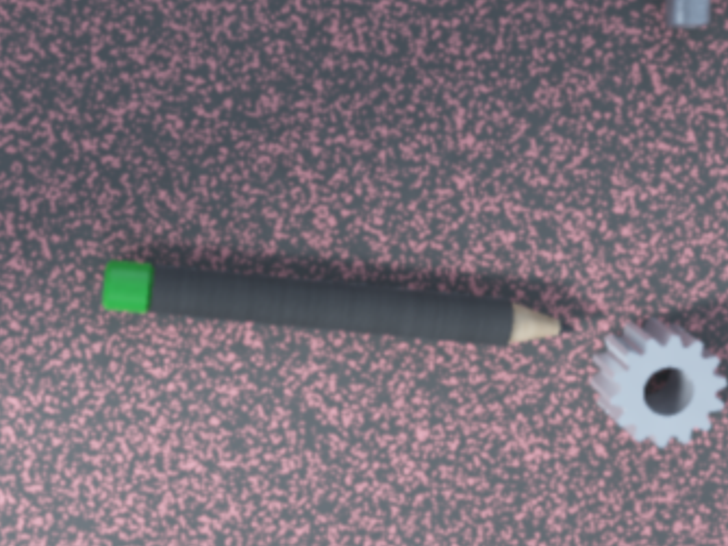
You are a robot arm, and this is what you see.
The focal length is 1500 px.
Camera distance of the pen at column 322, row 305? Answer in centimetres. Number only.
32.5
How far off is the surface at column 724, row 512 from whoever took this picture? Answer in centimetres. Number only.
36.1
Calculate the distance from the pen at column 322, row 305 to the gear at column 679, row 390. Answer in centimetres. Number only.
8.2
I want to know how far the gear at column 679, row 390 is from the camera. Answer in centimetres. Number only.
34.4
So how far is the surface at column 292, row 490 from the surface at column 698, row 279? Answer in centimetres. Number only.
10.2
